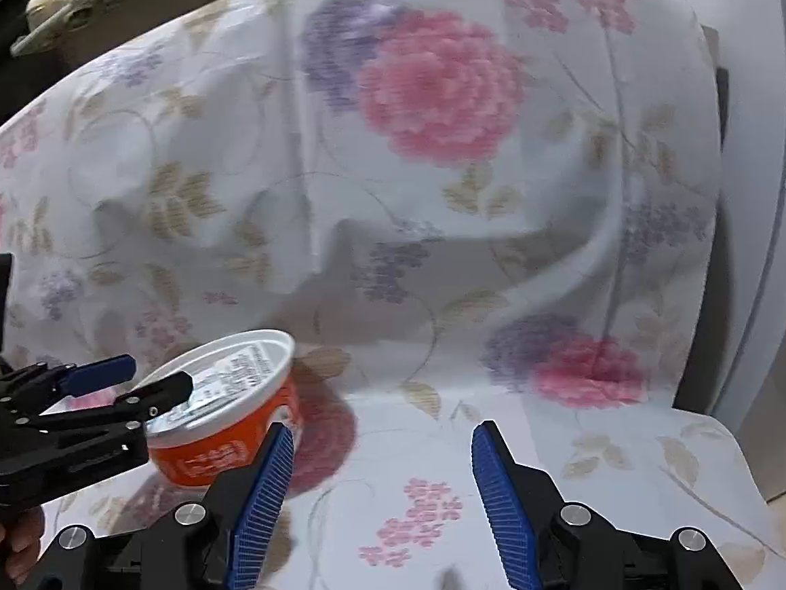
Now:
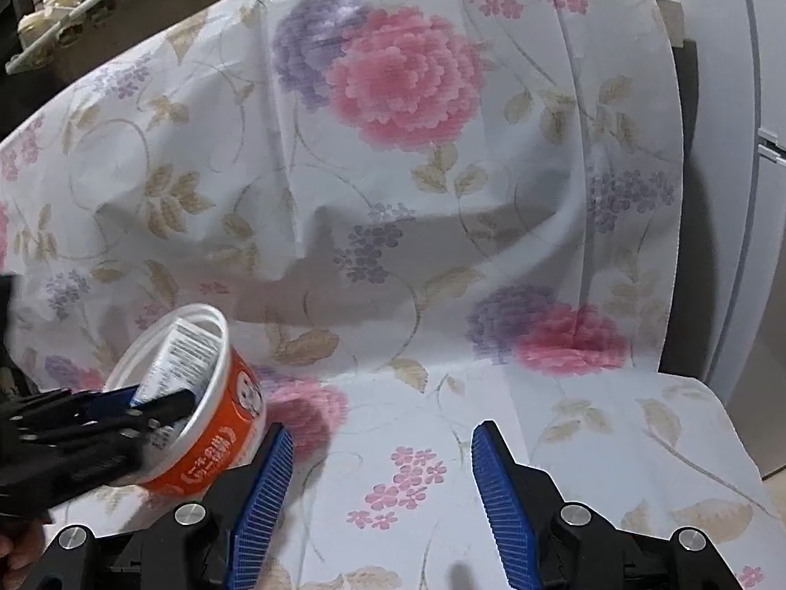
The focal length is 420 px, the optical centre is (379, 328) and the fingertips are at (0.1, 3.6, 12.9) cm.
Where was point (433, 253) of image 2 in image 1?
[457, 276]
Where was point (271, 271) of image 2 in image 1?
[283, 285]
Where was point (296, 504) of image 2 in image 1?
[303, 533]
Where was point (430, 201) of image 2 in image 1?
[459, 222]
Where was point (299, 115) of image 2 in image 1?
[323, 118]
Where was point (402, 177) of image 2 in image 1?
[431, 194]
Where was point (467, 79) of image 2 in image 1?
[506, 94]
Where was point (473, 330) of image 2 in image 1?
[490, 355]
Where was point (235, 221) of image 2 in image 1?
[247, 229]
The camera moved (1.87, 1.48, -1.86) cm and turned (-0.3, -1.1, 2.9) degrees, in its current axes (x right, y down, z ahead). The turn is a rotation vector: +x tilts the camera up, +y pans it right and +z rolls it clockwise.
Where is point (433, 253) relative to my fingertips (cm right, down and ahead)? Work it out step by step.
Match in image 1: (457, 276)
Lens distortion: small
Corrected for the turn = (457, 276) rotated by (0.3, 1.1, -2.9) degrees = (463, 269)
Parallax in x = 463 - 433 = 30 px
Pixels from centre = 463 - 379 = 84 px
Depth = (focal length * move right - pixels from centre * move ahead) / parallax = (420 * 1.87 - 84 * (-1.86)) / 30 = (785.4 - (-156.24)) / 30 = 941.64 / 30 = 31.4 cm
Right of the camera = (x - centre x) * depth / focal length = (433 - 379) * 31.4 / 420 = 4.0 cm
Down from the camera = (y - centre y) * depth / focal length = (253 - 328) * 31.4 / 420 = -5.6 cm
Offset = (right, down, depth) - fingertips = (4.0, -5.6, 31.4) - (0.1, 3.6, 12.9) = (3.9, -9.2, 18.5) cm
If I closed now, would that point be between the fingertips? no
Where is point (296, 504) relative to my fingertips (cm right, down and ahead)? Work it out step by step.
Match in image 1: (303, 533)
Lens distortion: too large to triangulate
Depth ~ 26.4 cm
Right of the camera ~ -5.6 cm
Down from the camera ~ 11.9 cm
Offset = (right, down, depth) - fingertips = (-5.6, 11.9, 26.4) - (0.1, 3.6, 12.9) = (-5.7, 8.3, 13.5) cm
If I closed now, would that point be between the fingertips? no
